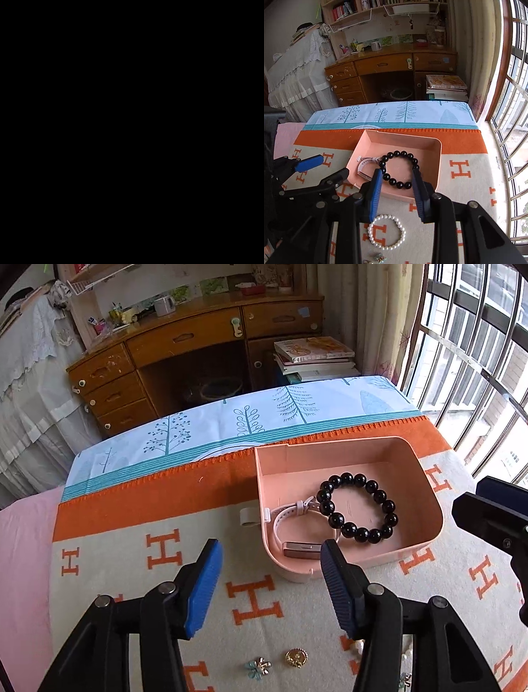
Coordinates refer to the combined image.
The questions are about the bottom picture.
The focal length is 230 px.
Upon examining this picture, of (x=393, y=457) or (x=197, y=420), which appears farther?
(x=197, y=420)

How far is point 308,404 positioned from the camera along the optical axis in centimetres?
34.9

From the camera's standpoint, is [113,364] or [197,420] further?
[113,364]

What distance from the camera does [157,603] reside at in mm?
63

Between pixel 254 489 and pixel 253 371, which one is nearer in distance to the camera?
pixel 254 489

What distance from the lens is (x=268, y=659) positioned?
15.7 cm

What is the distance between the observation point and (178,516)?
253 millimetres

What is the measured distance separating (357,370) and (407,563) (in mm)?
737

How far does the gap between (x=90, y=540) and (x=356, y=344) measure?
37.02 inches

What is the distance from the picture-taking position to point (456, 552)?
184 millimetres

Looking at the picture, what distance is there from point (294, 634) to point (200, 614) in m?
0.14

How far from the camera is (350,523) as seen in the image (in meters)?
0.20

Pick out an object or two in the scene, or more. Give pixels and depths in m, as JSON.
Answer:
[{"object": "blanket", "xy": [129, 570], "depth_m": 0.218}]

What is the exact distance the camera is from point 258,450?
9.33 inches

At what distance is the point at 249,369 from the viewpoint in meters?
0.97

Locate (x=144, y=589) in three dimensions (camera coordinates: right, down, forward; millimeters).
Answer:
(-133, 121, 204)

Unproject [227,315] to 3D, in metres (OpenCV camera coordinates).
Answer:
(-0.144, -0.646, 0.728)

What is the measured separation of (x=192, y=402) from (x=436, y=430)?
115.3 centimetres
